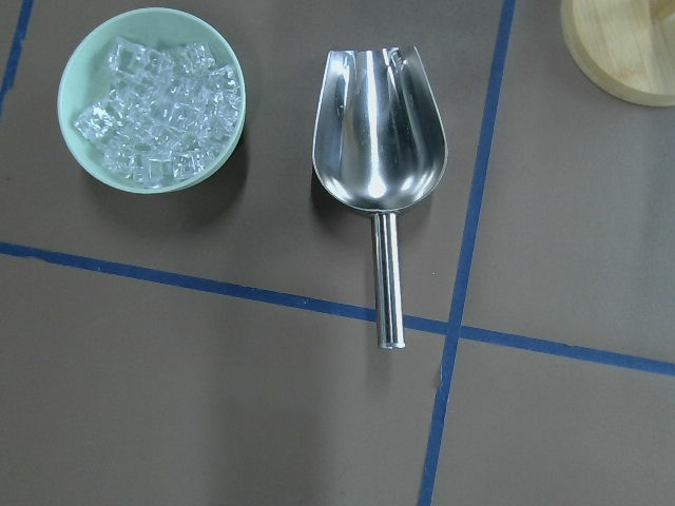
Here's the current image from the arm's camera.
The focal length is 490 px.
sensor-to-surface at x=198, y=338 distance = 38.8 centimetres
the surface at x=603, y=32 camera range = 38.3 centimetres
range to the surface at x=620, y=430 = 37.1 centimetres
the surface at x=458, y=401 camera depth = 37.7 centimetres
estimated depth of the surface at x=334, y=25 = 40.4 centimetres
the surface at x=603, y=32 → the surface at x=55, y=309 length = 49.1 centimetres
